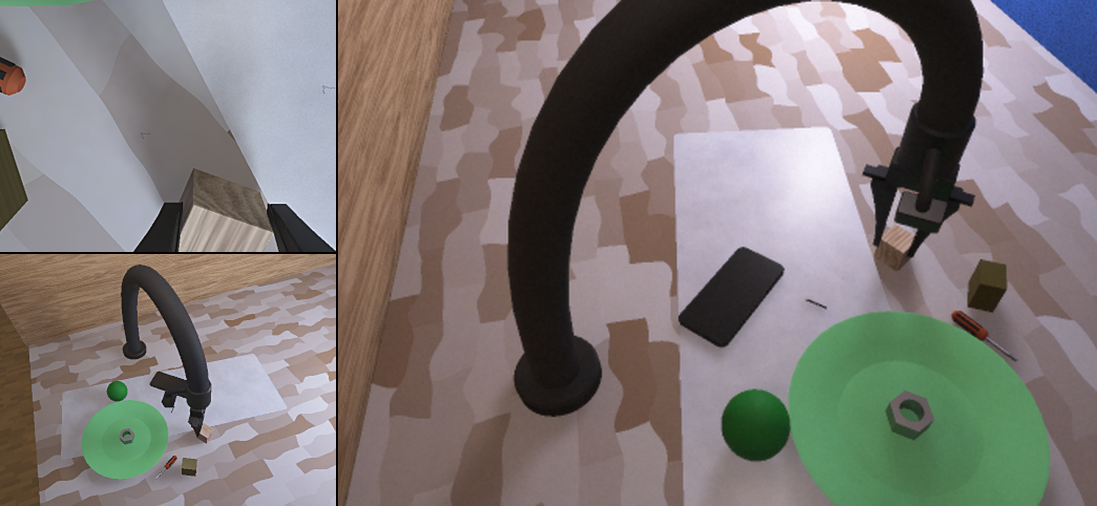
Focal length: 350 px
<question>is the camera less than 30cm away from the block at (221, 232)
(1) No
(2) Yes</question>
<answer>2</answer>
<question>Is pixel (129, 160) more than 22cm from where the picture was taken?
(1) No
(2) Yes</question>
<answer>1</answer>
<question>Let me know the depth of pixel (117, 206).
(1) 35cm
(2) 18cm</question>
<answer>2</answer>
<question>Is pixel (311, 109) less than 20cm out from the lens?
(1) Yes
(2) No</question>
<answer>1</answer>
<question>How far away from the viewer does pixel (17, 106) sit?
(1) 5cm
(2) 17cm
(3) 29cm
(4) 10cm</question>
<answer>2</answer>
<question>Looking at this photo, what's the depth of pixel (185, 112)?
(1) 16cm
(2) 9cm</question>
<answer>1</answer>
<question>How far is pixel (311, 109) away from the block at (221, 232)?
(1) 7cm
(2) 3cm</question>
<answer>1</answer>
